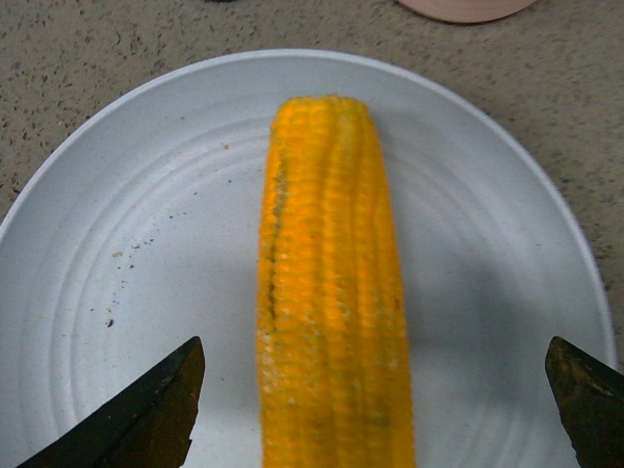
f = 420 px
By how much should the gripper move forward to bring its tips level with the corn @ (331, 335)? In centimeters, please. 1.5 centimetres
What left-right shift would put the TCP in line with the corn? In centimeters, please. left: 0.8 centimetres
